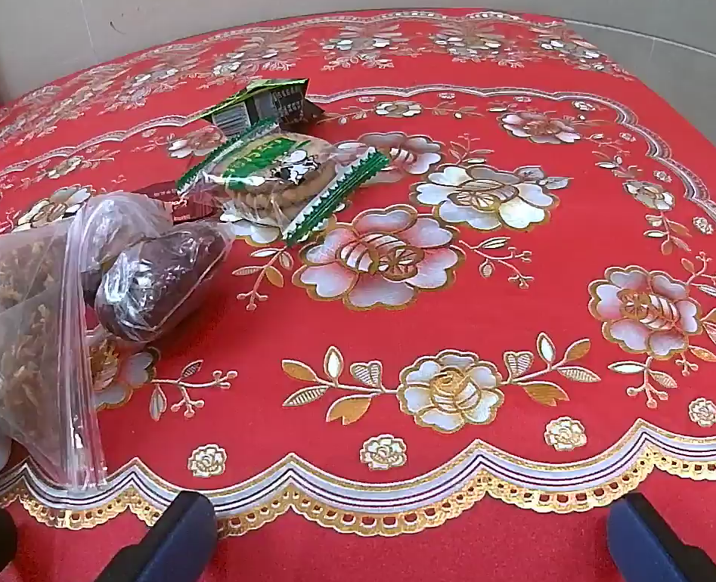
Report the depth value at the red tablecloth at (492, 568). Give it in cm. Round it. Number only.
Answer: 9
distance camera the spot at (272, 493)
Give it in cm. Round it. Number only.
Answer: 11
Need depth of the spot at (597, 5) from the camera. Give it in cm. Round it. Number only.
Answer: 48
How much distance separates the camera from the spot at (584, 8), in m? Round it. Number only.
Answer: 0.49
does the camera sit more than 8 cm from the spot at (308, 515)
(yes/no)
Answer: Yes.
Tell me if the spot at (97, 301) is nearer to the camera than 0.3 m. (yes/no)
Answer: Yes.
